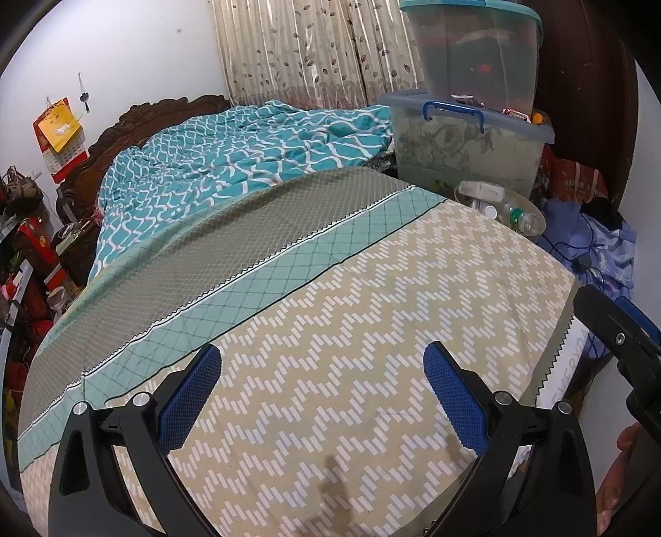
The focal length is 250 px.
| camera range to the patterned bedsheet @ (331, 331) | 27 cm |
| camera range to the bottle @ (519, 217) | 35 cm |
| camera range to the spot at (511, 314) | 23 cm |
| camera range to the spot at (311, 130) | 93 cm |
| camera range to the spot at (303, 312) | 30 cm |
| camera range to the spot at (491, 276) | 28 cm |
